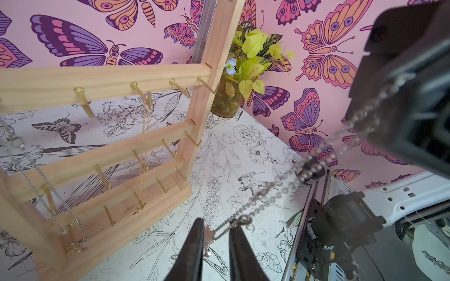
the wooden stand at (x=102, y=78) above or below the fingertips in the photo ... Above
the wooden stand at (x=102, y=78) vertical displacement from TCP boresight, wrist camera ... Up: 7.1 centimetres
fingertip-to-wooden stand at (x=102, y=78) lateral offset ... Left: 9.2 centimetres
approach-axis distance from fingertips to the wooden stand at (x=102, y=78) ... 7.1 centimetres
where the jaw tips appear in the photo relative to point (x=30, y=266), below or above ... Above
